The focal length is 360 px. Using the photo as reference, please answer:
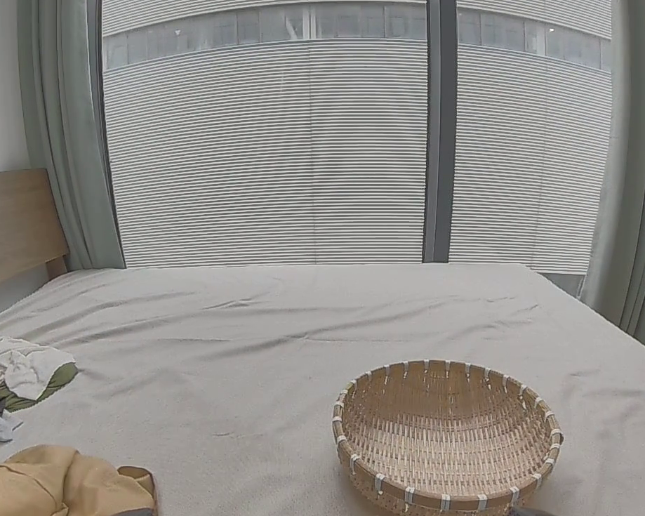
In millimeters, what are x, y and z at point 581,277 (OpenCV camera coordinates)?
(1114, 43, 1371)

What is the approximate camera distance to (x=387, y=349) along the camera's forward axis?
2.307 ft

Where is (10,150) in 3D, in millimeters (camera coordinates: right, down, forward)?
(-1266, -499, 1227)

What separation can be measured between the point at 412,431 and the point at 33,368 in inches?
28.94

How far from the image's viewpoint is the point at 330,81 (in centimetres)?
140.7

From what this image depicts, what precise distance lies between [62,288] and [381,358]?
3.998 feet

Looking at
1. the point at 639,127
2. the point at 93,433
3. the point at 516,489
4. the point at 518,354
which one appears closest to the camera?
the point at 516,489

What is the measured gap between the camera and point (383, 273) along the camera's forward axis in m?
1.255

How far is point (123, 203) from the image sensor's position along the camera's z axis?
59.89 inches

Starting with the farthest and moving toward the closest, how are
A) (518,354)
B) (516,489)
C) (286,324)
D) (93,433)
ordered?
(286,324), (518,354), (93,433), (516,489)

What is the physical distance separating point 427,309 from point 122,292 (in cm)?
97.2

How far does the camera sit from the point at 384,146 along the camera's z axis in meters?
1.456

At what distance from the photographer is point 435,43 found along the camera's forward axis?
4.236 feet

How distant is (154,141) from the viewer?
1.470m

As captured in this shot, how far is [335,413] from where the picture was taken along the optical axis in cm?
39.8

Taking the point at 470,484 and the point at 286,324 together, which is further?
the point at 286,324

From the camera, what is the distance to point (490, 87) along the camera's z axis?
1.280 metres

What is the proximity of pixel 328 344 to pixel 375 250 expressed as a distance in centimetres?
84.7

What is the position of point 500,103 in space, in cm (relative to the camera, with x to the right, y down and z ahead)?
(66.7, -60.9, 128.9)

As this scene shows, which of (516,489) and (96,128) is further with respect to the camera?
(96,128)

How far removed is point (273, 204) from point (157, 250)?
0.556 meters

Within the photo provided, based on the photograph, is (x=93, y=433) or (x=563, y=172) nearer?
(x=93, y=433)

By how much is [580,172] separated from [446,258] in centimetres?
66.8
